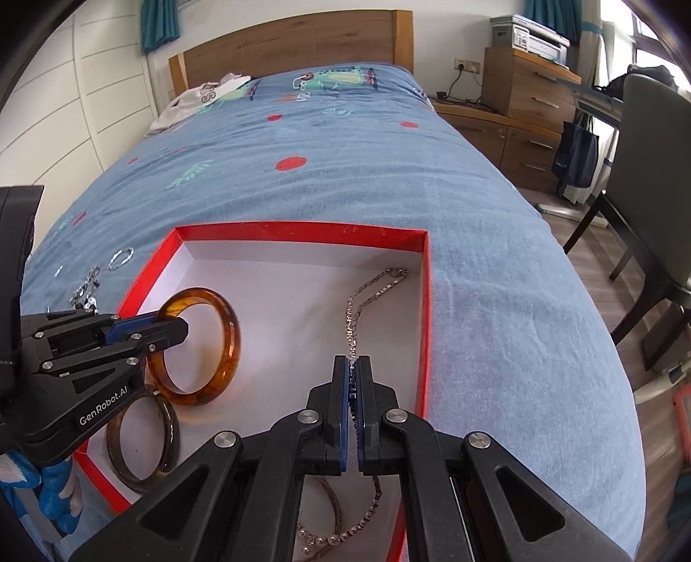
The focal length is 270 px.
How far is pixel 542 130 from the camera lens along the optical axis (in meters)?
0.970

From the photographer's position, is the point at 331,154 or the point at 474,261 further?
the point at 331,154

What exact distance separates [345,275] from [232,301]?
0.083 meters

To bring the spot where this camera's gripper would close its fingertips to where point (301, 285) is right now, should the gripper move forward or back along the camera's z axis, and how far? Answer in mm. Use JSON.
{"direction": "forward", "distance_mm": 52}

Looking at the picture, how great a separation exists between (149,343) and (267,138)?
1.517 ft

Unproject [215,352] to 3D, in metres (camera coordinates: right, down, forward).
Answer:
(-0.088, 0.037, 0.155)

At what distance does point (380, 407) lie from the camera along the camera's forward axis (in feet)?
0.271

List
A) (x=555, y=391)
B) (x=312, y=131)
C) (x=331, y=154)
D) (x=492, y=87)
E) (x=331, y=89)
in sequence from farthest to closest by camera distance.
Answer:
(x=492, y=87) → (x=331, y=89) → (x=312, y=131) → (x=331, y=154) → (x=555, y=391)

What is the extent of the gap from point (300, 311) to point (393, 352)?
0.065 m

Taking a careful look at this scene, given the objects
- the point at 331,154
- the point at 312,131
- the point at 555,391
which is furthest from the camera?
the point at 312,131

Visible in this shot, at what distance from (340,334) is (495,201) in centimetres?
23.7

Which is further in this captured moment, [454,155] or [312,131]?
[312,131]

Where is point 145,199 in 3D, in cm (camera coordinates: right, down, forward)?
(-34.4, -16.1, 32.5)

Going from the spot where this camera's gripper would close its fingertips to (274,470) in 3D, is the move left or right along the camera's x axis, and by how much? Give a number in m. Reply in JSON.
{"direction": "left", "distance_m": 0.020}

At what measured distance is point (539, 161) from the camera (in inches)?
43.67

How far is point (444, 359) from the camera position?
14.0 centimetres

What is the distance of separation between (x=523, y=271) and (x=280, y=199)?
0.243 meters

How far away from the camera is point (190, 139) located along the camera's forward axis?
21.76 inches

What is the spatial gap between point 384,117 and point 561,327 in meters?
0.579

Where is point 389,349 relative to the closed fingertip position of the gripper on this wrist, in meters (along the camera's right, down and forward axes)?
(0.020, -0.006, 0.018)

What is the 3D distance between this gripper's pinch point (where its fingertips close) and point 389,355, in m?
0.025

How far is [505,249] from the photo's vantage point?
20.2 centimetres

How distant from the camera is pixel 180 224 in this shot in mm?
252

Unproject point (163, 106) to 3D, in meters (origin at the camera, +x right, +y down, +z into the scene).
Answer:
(-1.413, -1.409, 1.228)

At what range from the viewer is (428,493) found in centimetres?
4.5

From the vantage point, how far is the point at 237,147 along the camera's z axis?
16.72 inches
